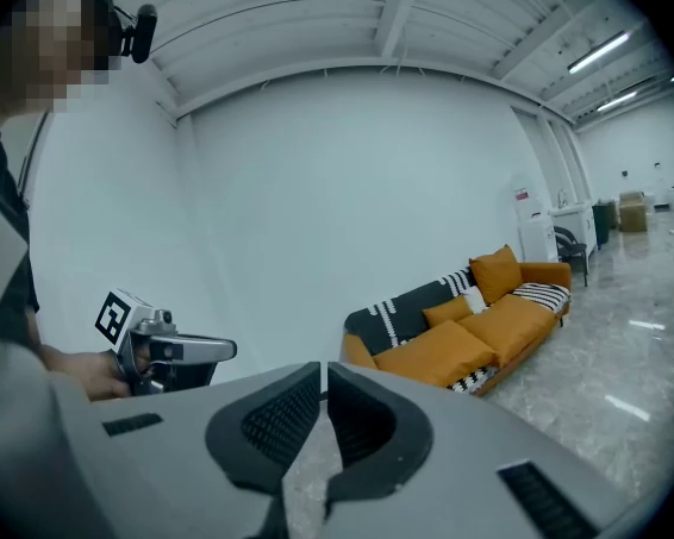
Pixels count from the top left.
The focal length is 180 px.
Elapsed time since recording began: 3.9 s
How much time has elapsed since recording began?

3.9 seconds have elapsed since recording began.

distance camera the sofa @ x=451, y=342

76.4 cm

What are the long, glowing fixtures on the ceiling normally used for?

Lighting the room

Length of the straight line joining the sofa @ x=451, y=342 and pixel x=347, y=323?

67.4 cm

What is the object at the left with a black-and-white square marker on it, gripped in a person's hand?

It is a hand-held gripper device.

If you measured straight from pixel x=186, y=327 to pixel x=335, y=137 with a ruler, what would you get?

164.6 cm

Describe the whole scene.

This is a wide-angle view of a large white-walled room with a shiny marble-patterned floor. An orange sofa with cushions and patterned throws stands along the wall, and a person at the left holds a device. Dark gripper jaws are in the foreground, and boxes and other items are visible in the far background.

